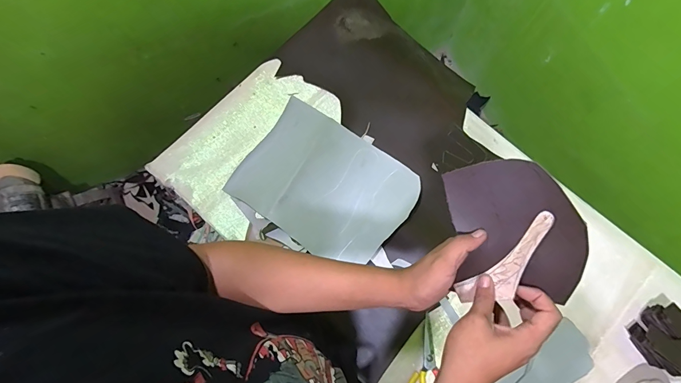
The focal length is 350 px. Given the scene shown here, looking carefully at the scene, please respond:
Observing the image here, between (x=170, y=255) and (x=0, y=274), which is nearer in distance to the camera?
(x=0, y=274)

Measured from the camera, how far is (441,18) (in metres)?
1.38

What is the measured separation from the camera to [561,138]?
1.22m

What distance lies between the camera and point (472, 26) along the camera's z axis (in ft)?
4.47

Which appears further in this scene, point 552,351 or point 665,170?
point 665,170

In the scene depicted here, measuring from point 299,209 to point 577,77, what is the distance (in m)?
0.95

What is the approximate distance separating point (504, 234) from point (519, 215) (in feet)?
0.09

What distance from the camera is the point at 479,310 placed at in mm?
384

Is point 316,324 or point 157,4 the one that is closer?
point 316,324

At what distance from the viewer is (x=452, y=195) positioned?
0.41 metres

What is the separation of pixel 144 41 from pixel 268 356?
0.96m

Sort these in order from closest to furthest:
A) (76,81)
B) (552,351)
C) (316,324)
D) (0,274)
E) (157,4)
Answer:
(0,274), (316,324), (552,351), (157,4), (76,81)

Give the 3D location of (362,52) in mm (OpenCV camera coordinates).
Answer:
(53, -331, 830)

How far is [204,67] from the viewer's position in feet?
3.67

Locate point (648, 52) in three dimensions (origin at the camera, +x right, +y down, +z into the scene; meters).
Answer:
(0.742, -0.335, 0.838)

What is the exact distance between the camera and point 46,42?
880mm

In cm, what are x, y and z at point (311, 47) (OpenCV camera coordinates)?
(-6.9, -33.9, 81.8)

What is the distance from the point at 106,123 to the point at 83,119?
6.4cm

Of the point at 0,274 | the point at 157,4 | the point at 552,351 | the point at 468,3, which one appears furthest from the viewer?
the point at 468,3

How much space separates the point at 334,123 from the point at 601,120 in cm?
83.2

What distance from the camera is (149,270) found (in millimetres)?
306

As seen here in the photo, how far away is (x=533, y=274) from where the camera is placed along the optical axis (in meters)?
0.39

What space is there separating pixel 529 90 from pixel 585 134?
0.841ft
